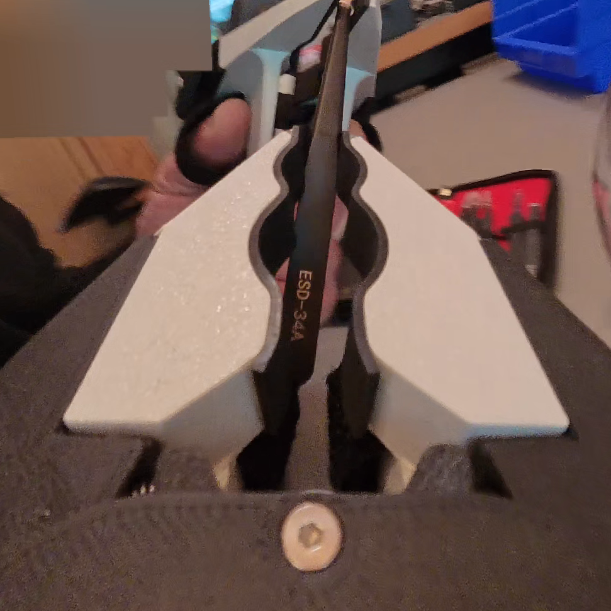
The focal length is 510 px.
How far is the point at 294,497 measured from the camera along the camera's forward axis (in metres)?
0.059

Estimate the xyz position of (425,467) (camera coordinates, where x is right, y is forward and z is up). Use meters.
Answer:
(0.014, 0.064, -0.017)

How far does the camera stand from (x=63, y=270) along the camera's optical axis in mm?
337

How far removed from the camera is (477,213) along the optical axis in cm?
38.9

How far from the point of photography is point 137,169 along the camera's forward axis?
0.758 metres

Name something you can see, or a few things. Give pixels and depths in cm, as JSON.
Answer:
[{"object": "grey table", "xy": [466, 126], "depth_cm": 55.5}]

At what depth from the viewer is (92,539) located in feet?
0.185

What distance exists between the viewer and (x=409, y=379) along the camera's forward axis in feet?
0.239

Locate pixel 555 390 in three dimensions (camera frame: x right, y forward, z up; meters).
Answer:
(0.033, 0.071, -0.010)

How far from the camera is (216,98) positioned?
19.6 cm

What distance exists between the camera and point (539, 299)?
0.082m
